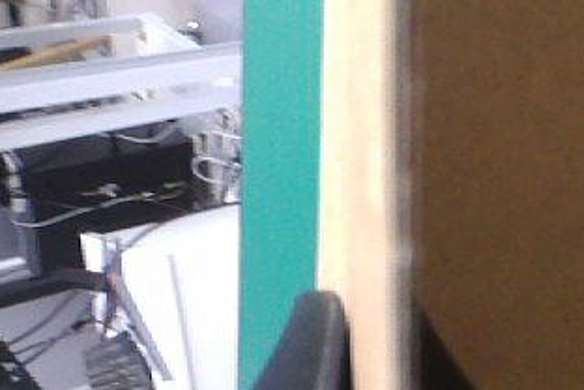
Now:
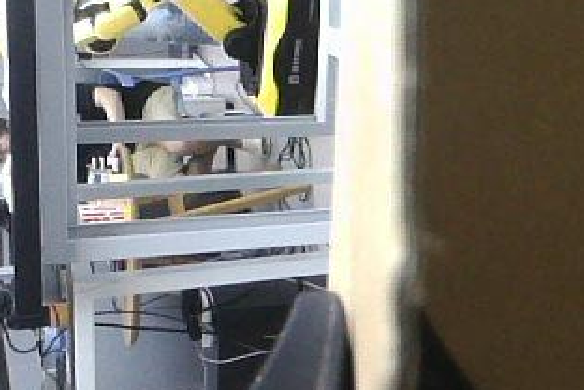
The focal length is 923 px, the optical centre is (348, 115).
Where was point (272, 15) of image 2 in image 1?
out of view
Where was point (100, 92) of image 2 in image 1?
out of view
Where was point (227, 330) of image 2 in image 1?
[40, 192]
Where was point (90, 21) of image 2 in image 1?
out of view
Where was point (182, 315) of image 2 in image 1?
out of view
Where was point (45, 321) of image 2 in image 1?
out of view
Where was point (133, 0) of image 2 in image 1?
out of view
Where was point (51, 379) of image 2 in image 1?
out of view
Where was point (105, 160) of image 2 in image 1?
out of view
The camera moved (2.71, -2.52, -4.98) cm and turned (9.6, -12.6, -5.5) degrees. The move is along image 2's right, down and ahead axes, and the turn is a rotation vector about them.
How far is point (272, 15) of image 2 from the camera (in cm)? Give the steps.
Match in image 1: out of view, so can't triangulate
Depth: about 269.0 cm
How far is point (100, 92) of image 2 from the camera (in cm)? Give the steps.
Match in image 1: out of view, so can't triangulate
Depth: about 291.4 cm
